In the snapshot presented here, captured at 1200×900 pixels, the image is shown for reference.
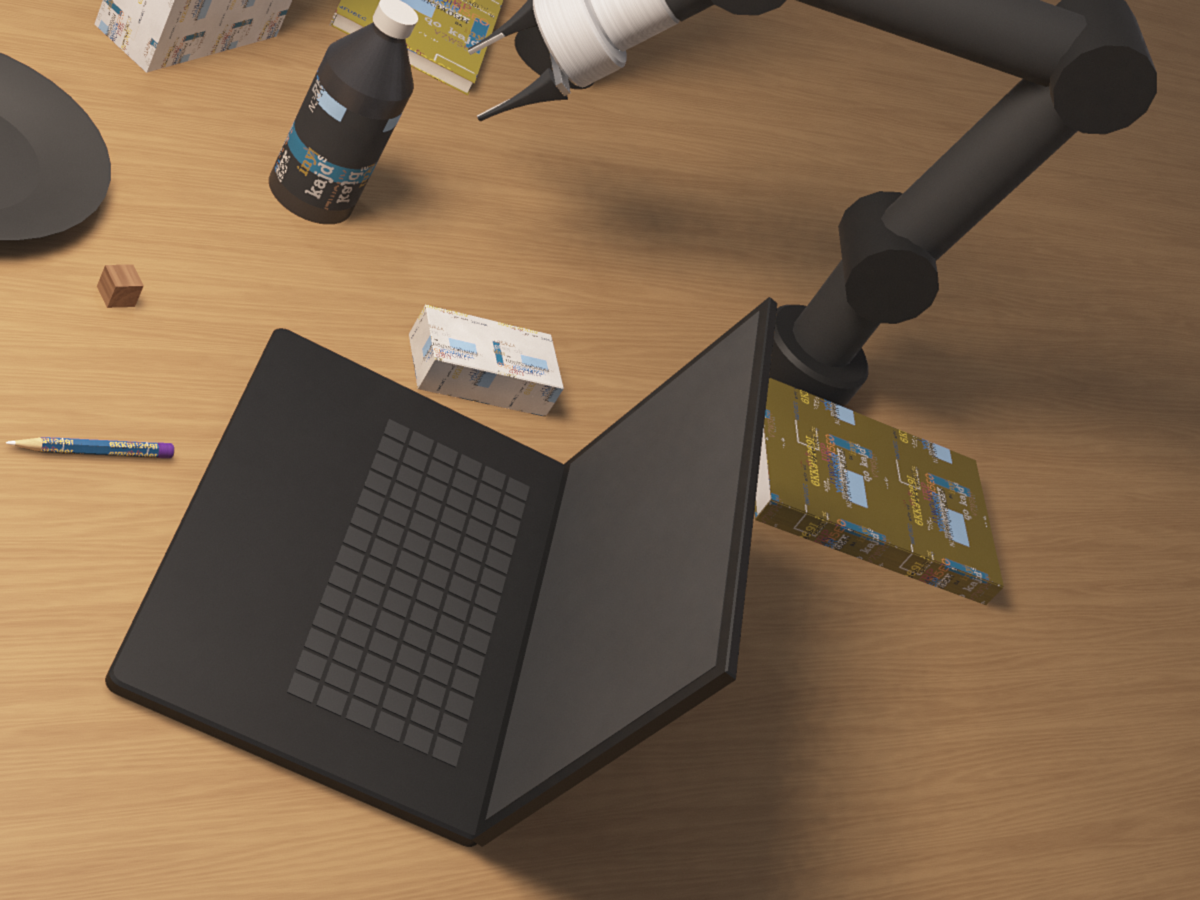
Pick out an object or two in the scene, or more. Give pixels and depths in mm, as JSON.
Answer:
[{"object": "box", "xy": [485, 361], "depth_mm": 1321}, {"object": "cube", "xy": [120, 286], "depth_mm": 1212}]

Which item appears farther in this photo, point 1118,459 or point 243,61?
point 1118,459

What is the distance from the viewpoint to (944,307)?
177.1 centimetres

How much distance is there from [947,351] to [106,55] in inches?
31.92

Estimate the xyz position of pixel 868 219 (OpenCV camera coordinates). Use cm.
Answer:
(22.0, -18.9, 147.4)

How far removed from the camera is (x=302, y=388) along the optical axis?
1.241 metres

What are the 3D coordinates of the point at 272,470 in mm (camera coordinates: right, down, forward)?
(-214, 13, 1175)

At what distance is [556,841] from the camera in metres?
1.094

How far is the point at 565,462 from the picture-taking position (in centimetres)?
132.0

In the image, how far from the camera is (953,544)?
57.44 inches

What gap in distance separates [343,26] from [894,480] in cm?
62.8

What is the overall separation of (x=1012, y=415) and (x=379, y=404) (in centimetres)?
69.0

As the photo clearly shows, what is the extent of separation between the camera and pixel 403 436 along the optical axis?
1255 millimetres

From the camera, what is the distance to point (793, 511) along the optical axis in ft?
4.570

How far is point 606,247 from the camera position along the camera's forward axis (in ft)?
5.119

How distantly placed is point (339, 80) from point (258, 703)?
496mm

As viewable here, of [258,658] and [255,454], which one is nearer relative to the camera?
[258,658]

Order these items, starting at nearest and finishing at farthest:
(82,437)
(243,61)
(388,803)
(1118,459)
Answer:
(388,803) < (82,437) < (243,61) < (1118,459)
